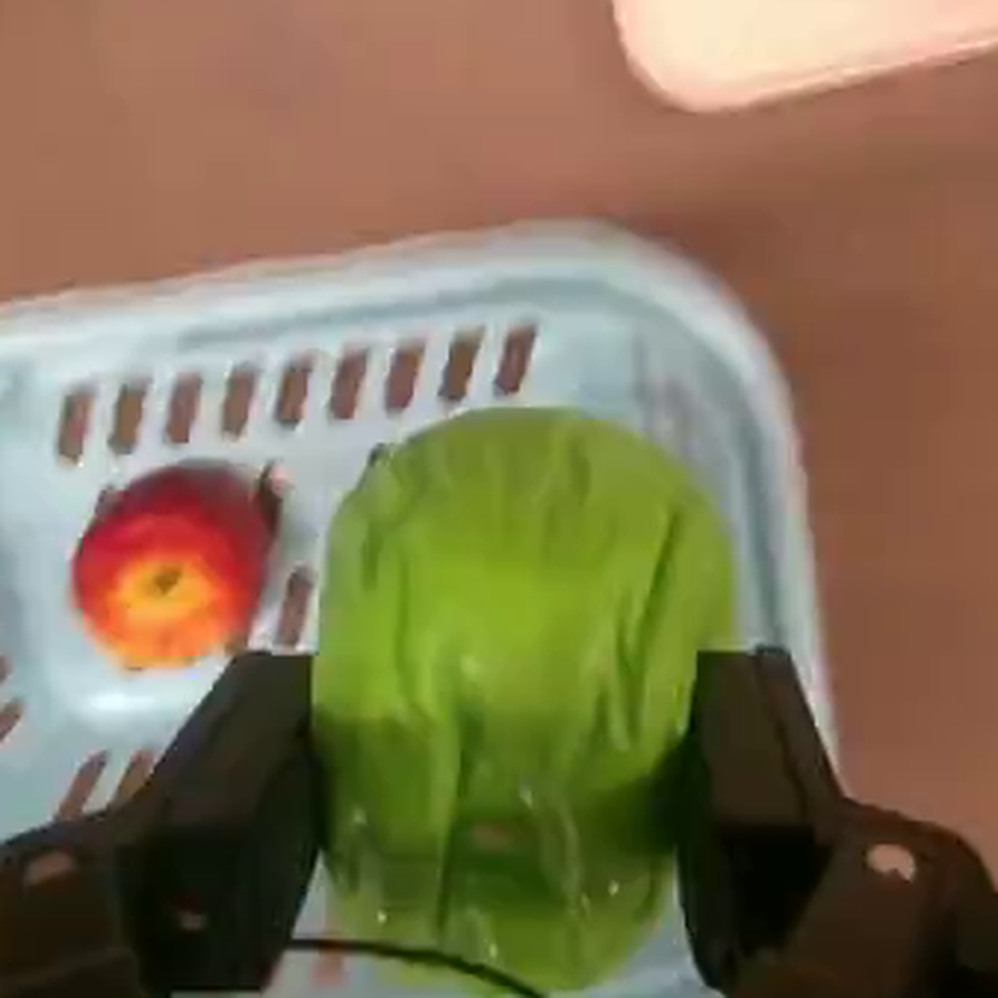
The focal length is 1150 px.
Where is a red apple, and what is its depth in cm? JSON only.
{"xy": [169, 562], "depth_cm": 39.6}
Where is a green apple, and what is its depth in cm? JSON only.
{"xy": [515, 651], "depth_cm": 12.3}
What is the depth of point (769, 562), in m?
0.271
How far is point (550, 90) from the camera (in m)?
0.417
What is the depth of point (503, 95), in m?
0.417
